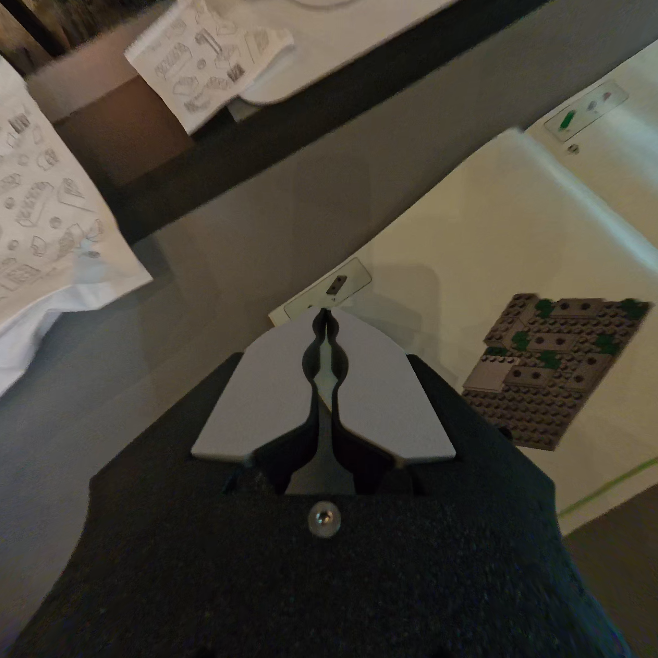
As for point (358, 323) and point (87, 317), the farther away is point (87, 317).
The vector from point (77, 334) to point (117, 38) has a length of 25.3cm.
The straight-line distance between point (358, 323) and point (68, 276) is 15.4cm.
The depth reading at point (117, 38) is 23.2cm.
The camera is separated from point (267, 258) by 17.8cm.
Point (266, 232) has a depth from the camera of 18.2cm.
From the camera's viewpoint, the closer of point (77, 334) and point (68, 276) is point (68, 276).
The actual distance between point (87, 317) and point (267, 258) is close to 12.7cm.
